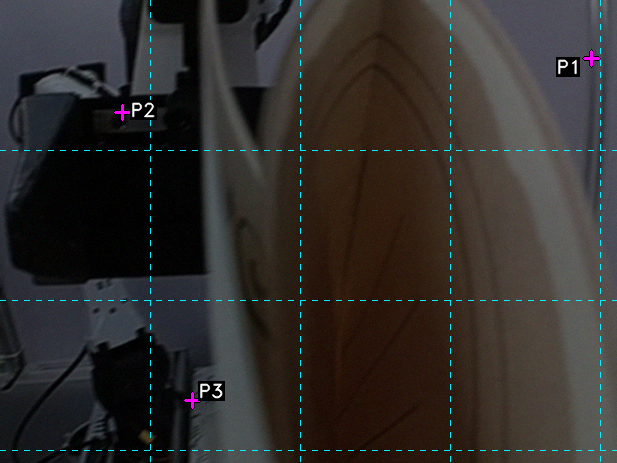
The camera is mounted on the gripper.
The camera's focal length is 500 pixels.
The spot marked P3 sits 65.5 cm from the camera.
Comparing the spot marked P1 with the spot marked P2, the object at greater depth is the spot marked P1.
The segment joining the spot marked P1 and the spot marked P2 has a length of 84.6 cm.
